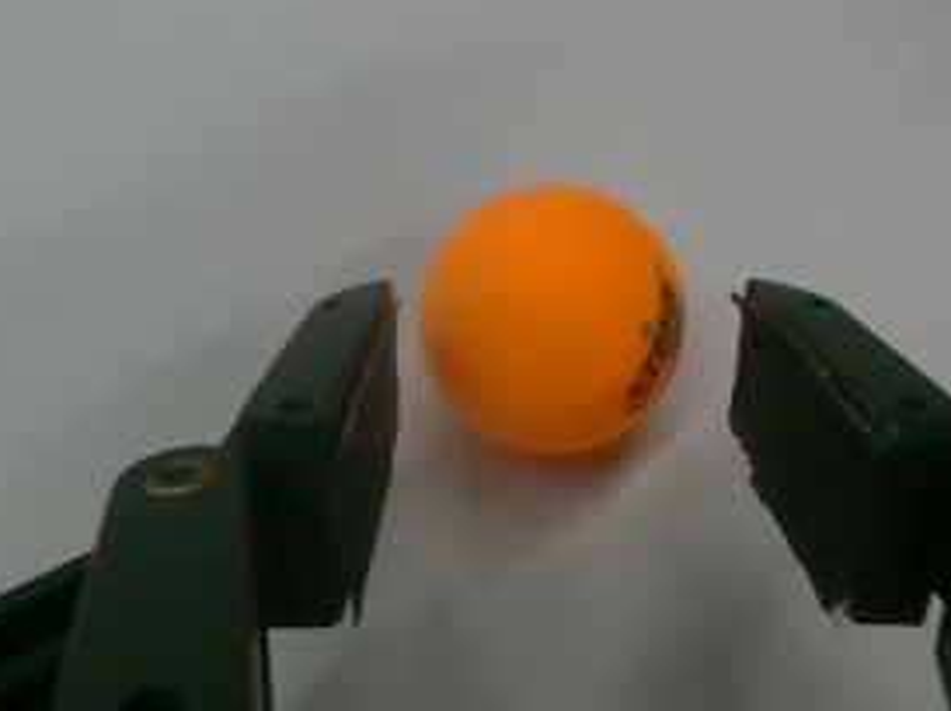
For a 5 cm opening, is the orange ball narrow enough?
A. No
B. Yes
B
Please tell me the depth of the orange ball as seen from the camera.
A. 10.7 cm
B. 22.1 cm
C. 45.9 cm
A
